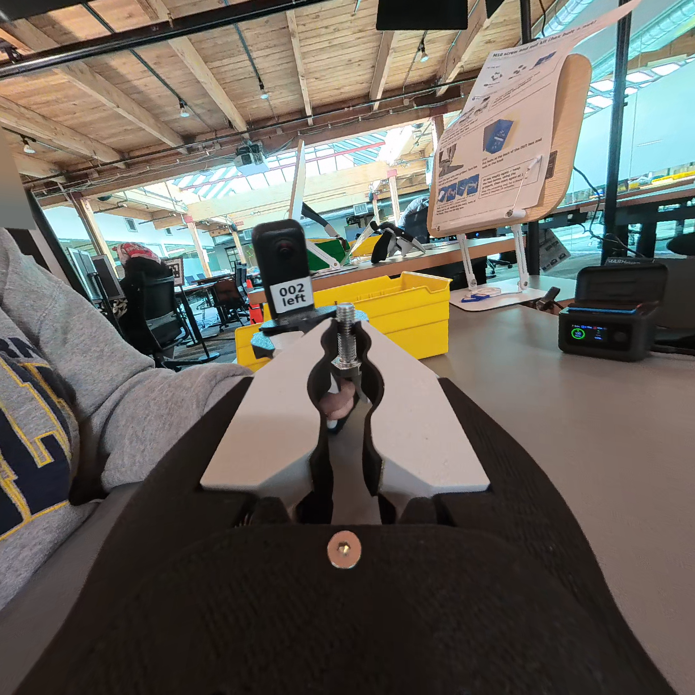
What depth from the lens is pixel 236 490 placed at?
6.4 cm

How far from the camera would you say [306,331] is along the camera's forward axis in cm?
24.6

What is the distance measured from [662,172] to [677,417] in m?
4.913

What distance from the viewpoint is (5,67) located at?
102.11 inches

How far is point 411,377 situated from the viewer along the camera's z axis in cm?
9.6

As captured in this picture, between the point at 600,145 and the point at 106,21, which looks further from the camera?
the point at 600,145

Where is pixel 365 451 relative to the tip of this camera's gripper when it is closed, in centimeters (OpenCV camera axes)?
(0.5, 4.0, -7.8)

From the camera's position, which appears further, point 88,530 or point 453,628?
point 88,530

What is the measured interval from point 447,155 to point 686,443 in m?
0.699

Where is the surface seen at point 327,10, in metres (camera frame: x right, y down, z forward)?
(-0.236, -3.891, 3.365)

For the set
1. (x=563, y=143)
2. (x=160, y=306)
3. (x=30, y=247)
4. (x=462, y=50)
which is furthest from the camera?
(x=462, y=50)

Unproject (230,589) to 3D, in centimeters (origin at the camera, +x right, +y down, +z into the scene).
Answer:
(-1.8, 3.8, 4.5)

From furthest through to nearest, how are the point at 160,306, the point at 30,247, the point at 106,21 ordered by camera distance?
1. the point at 106,21
2. the point at 160,306
3. the point at 30,247

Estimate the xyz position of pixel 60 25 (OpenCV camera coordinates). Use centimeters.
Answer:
(-271.9, -305.3, 276.8)

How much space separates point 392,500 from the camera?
2.93 inches

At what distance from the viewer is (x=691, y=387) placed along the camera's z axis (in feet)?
0.810

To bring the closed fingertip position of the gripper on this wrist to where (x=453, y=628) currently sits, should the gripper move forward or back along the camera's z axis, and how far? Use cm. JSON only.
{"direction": "back", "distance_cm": 11.2}

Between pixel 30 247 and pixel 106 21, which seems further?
pixel 106 21

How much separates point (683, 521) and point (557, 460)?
0.061m

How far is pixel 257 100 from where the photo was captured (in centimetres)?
469.3

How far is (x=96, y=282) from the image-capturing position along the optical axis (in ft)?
6.127

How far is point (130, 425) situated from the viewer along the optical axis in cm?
29.1

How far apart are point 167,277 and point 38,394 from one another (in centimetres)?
268.6

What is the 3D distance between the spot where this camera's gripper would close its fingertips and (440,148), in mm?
738

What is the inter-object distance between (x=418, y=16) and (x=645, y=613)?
1042mm

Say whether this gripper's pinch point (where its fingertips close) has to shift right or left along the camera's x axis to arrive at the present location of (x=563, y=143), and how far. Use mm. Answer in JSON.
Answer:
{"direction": "right", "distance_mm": 340}

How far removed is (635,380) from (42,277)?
62.4 centimetres
